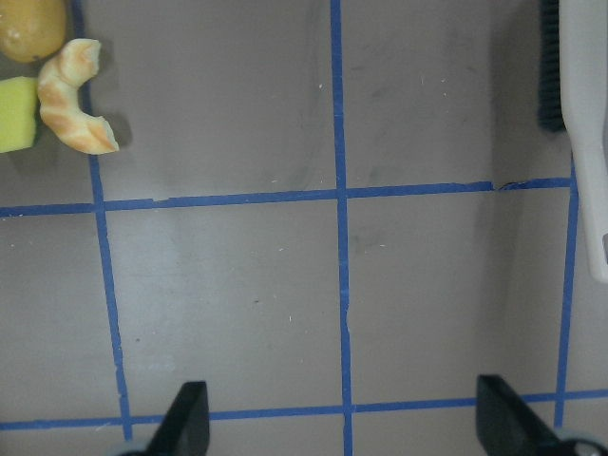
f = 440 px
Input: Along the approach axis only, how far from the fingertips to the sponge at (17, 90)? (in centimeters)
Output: 25.9cm
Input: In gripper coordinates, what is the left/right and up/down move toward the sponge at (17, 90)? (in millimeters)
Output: left 280mm, up 159mm
